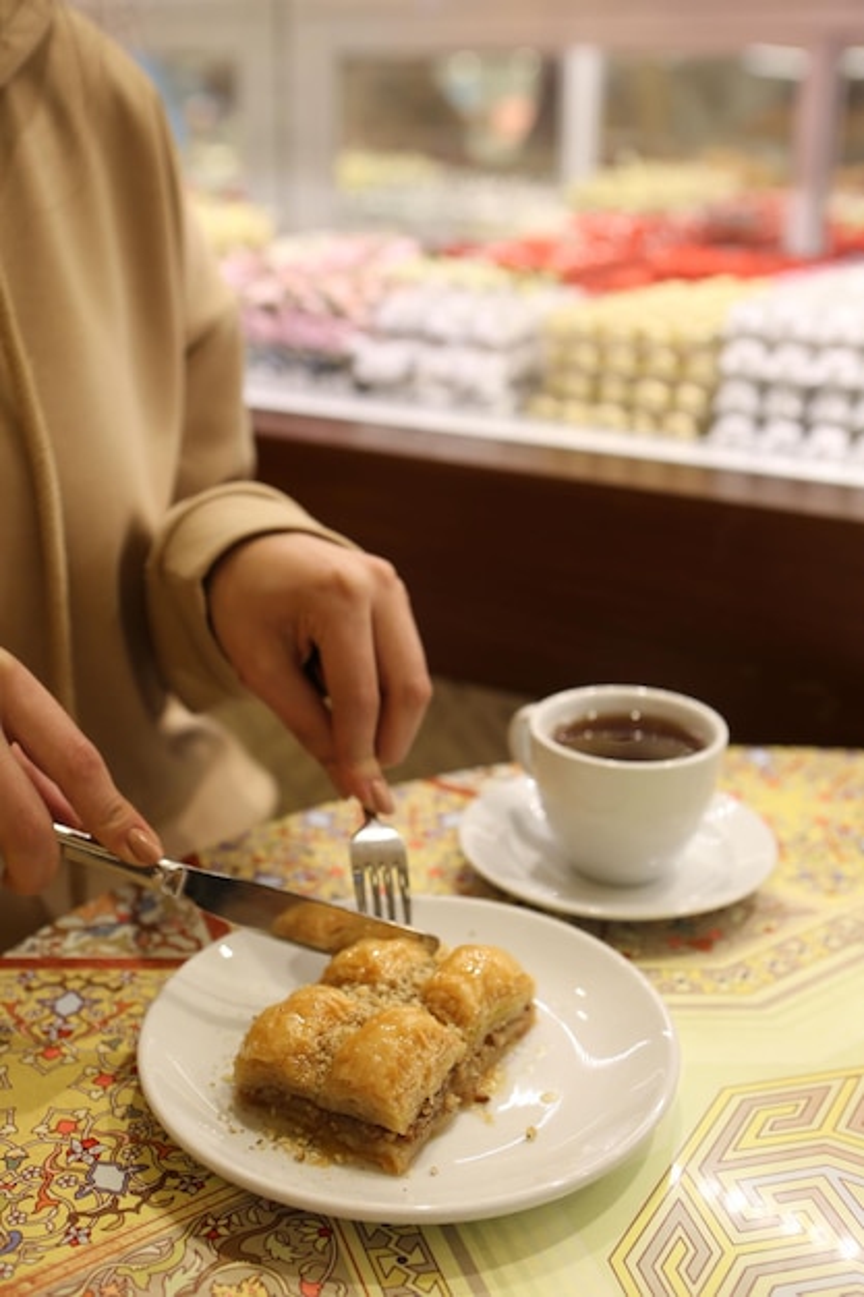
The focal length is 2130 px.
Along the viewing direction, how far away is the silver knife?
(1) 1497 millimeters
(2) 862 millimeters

2

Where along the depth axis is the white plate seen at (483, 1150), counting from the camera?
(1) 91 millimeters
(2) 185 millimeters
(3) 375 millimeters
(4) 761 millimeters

4

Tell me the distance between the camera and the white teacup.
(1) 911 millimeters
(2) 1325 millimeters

1

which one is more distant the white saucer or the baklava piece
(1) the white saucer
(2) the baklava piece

1

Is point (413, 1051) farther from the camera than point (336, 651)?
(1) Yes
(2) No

2

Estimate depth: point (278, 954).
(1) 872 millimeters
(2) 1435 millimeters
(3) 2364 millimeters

1

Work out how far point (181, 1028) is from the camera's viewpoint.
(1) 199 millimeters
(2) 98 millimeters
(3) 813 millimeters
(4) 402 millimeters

3

